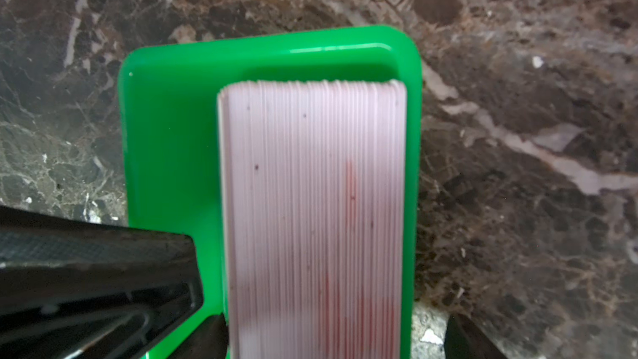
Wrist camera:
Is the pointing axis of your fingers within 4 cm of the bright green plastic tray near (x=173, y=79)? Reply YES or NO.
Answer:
NO
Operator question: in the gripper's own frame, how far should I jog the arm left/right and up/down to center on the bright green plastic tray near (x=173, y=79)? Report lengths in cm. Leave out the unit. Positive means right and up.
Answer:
-5.3, 7.0
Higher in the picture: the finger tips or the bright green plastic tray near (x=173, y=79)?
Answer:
the bright green plastic tray near (x=173, y=79)
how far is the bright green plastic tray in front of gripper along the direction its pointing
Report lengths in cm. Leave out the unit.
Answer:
3.7
